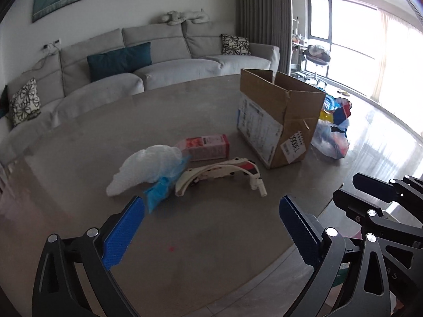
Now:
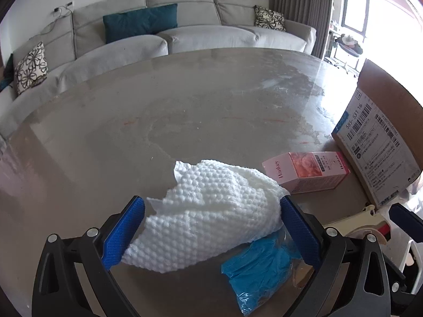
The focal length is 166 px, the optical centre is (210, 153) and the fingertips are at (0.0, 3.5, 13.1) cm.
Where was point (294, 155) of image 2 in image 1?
[188, 139]
